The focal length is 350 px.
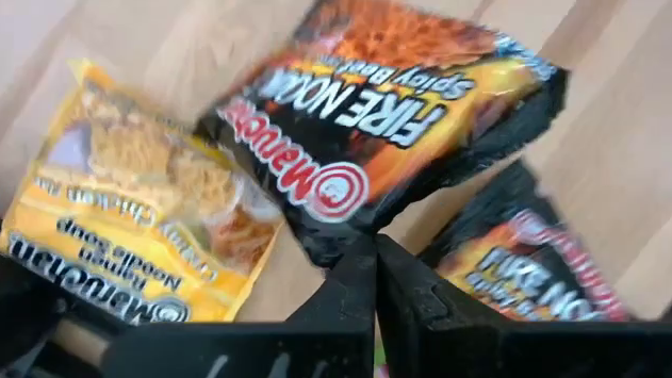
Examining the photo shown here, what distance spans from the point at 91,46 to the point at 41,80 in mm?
36

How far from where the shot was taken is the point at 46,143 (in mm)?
179

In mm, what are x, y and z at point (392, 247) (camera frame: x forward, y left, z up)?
(92, -15, -16)

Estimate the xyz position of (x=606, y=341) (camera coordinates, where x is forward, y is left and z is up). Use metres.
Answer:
(0.034, -0.027, -0.015)

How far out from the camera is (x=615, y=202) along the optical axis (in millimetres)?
223

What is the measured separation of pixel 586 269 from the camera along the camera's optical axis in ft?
0.650

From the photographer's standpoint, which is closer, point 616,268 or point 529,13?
point 529,13

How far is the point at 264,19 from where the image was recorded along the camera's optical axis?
0.663 feet

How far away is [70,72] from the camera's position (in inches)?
7.98

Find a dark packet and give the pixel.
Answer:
[393, 116]

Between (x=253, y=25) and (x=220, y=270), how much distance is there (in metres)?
0.143

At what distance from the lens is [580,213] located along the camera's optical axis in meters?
0.223

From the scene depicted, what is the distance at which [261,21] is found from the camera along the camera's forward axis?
20.2 centimetres

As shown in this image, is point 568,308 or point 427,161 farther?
point 568,308

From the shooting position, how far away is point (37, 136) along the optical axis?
20.7 cm

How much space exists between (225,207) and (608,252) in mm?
250

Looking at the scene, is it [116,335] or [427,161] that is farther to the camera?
[116,335]

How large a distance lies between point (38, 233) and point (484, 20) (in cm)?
27.7
